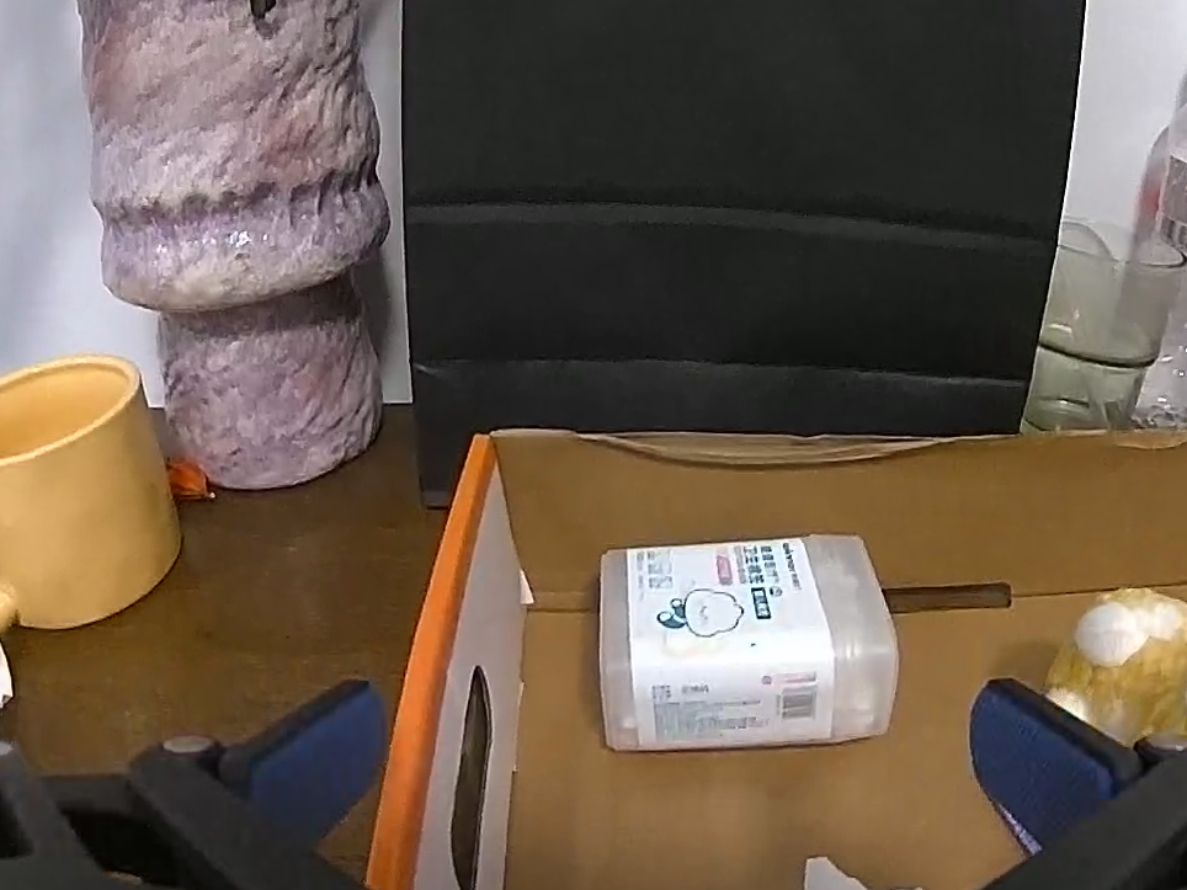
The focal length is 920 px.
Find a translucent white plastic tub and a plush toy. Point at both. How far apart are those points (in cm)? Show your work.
Translucent white plastic tub: pixel (810, 672), depth ~ 24.5 cm
Plush toy: pixel (1146, 661), depth ~ 22.3 cm
Offset across the image ~ 9.1 cm
Depth offset = 24.5 - 22.3 = 2.2 cm
Straight-line distance = sqrt(offset across the image**2 + depth offset**2) = sqrt(9.1**2 + 2.2**2) = 9.4 cm
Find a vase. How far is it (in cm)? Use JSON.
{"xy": [237, 195], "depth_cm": 31.1}
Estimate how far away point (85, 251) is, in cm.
43.7
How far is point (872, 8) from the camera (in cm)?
29.7
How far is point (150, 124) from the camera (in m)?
0.290
